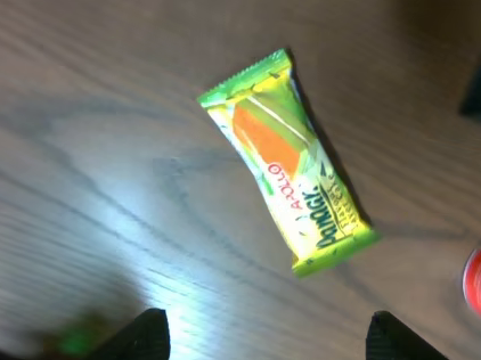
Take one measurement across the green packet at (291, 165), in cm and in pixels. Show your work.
True size ≈ 12.8 cm
Endpoints: (240, 73), (344, 259)
Size in pixels = √((344 − 240)² + (259 − 73)²) = 213 px
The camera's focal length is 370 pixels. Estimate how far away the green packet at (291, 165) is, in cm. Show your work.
Distance = focal length × true size / size in pixels = 370 × 12.8 / 213 = 22.2 cm
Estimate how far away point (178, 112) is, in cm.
22.7
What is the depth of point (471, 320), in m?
0.259
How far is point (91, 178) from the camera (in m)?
0.232
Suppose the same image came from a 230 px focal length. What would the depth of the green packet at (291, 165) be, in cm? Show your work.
Distance = focal length × true size / size in pixels = 230 × 12.8 / 213 = 13.8 cm
